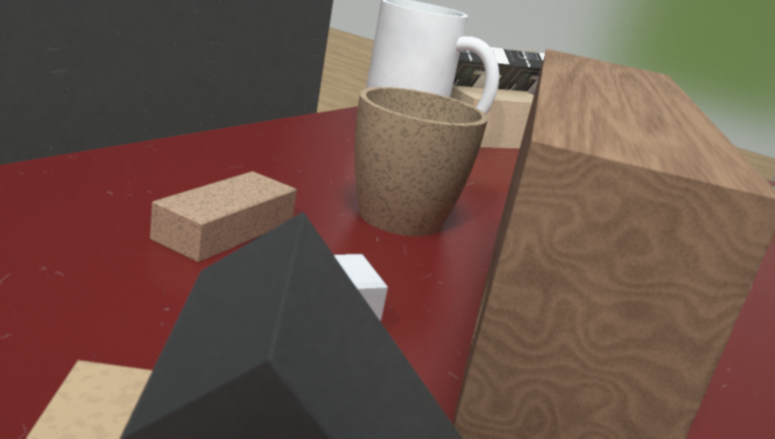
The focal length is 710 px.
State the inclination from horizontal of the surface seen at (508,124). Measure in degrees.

90

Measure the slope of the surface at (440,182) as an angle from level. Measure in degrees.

81

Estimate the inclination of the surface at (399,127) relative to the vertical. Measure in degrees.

1

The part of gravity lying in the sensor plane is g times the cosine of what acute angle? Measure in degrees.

22

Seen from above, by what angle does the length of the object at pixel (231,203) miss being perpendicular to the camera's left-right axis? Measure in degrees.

25

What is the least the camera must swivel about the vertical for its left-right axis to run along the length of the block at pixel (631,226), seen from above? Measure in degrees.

77

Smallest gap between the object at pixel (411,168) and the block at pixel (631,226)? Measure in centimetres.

2

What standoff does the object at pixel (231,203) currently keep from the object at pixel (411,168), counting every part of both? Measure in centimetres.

4

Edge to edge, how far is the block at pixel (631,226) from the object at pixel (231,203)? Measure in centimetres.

11

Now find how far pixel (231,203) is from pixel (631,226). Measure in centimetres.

21

